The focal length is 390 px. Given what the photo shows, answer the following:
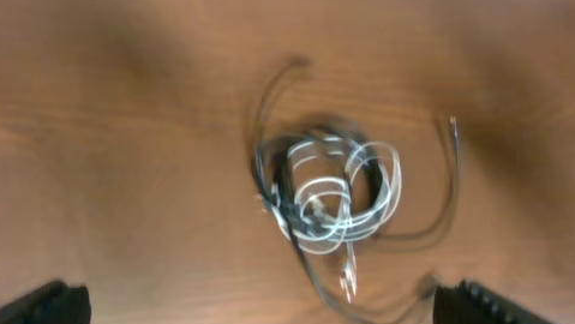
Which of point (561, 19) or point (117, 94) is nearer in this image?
point (117, 94)

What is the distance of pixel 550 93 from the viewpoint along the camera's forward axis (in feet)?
2.089

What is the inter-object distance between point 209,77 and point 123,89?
0.292ft

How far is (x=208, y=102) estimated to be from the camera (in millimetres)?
404

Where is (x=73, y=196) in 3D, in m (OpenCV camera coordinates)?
(-0.190, 0.030, 0.334)

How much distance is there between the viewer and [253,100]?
0.426 meters

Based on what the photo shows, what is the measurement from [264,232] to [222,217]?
4.6 centimetres

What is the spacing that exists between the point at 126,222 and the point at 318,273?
0.200 m

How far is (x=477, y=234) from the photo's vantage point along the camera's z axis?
511mm

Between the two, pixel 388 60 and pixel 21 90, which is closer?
pixel 21 90

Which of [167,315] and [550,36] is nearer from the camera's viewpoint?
[167,315]

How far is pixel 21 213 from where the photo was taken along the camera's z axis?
0.315 m

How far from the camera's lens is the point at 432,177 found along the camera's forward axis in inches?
19.79

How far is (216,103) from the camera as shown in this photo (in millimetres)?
407

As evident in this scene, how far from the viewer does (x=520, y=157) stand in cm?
57.5

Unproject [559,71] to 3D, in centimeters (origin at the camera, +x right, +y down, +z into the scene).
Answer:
(44.4, -14.8, 66.0)

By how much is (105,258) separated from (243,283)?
130 millimetres

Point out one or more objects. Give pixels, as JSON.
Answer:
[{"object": "cables", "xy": [328, 189]}]
